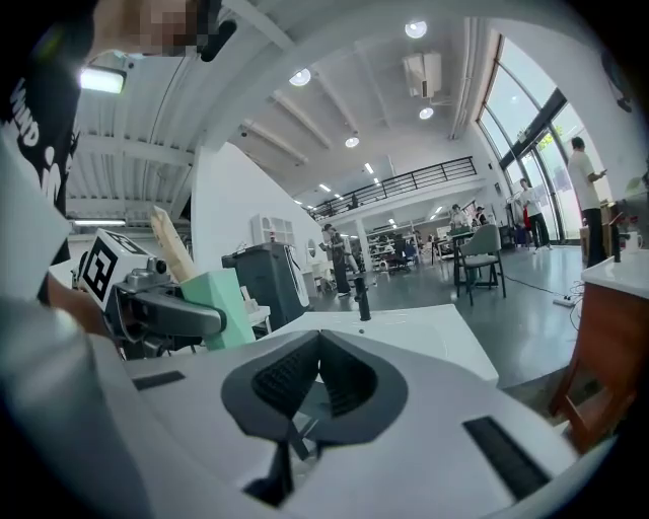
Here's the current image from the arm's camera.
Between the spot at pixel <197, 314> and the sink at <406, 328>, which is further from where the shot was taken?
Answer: sink at <406, 328>
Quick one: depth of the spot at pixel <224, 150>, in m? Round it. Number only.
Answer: 2.34
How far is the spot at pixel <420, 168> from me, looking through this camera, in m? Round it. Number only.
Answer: 4.75
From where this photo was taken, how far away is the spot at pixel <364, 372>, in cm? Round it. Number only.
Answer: 6
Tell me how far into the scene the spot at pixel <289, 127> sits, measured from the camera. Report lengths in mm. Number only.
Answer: 4424
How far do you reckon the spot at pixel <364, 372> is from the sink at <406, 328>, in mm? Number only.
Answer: 466
